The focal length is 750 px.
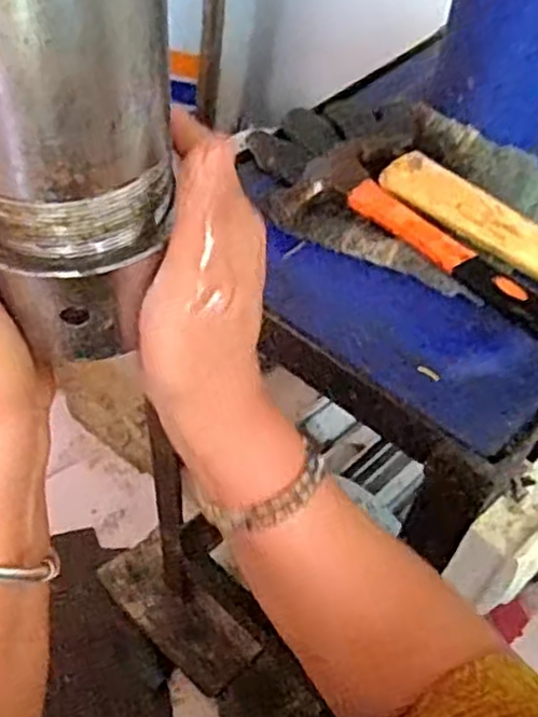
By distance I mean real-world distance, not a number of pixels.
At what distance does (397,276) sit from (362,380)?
0.085 m

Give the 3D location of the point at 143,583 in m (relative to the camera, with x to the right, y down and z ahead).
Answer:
(-0.177, 0.319, 1.006)

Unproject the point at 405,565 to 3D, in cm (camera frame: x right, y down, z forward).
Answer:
(7.0, 10.9, 38.1)

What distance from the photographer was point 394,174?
514mm

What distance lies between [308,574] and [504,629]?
0.768 metres

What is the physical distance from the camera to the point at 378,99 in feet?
2.065

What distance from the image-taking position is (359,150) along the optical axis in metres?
0.538

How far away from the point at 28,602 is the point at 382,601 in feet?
0.554

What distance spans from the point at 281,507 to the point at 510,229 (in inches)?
10.78

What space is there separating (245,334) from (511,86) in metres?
0.314

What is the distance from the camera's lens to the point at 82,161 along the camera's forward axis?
259 mm

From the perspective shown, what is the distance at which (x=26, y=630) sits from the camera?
319 mm

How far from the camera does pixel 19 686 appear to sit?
0.320 m

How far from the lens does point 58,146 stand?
25.4 cm

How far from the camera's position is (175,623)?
3.210ft

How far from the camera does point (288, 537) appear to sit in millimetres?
347

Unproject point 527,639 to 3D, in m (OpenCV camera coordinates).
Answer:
(0.350, 0.389, 1.009)
